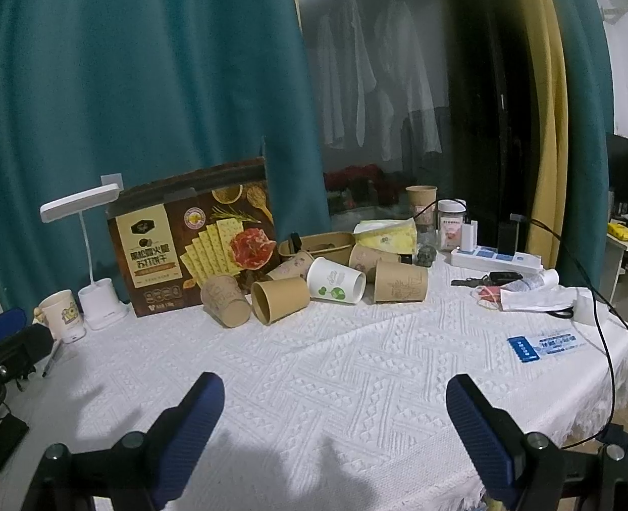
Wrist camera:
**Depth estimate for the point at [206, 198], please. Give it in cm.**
54.4 cm from the camera.

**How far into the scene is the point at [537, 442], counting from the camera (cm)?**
It's roughly 5.7 cm from the lens.

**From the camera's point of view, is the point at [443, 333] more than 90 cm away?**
No

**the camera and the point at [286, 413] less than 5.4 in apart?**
No

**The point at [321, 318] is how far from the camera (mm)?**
It's 491 mm away.

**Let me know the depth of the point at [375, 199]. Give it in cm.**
The camera is 114.7 cm from the point at [375, 199].

